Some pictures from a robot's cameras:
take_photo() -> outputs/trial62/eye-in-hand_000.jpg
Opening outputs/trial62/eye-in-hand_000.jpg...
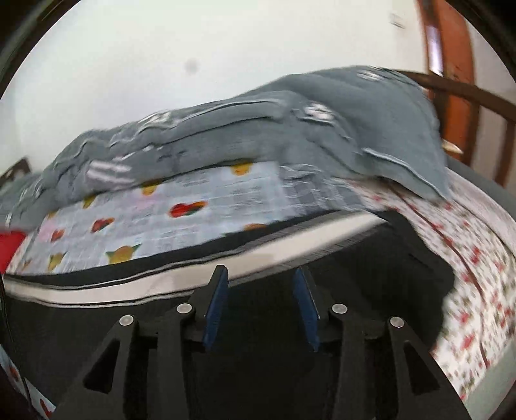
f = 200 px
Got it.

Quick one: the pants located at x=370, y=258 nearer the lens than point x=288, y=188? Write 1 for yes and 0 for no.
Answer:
1
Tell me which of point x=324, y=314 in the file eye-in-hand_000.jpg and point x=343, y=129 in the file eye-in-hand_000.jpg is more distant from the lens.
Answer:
point x=343, y=129 in the file eye-in-hand_000.jpg
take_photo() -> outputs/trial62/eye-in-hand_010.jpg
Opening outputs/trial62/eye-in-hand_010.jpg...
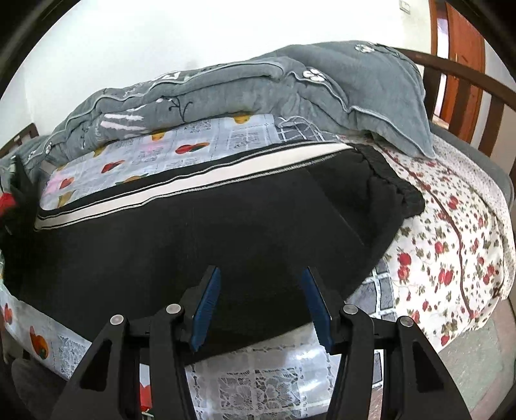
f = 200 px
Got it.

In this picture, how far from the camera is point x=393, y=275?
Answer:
166 mm
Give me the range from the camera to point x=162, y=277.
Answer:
169 mm
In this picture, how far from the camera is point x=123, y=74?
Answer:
515 mm
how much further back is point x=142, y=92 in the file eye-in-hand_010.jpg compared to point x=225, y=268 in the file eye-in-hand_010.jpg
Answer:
250 mm
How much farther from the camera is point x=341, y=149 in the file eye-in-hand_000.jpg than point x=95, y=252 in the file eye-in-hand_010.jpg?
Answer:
214 mm
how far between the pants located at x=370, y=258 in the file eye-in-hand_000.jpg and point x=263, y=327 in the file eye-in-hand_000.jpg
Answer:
126 mm
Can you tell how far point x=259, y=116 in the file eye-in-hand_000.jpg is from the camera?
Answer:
384 mm
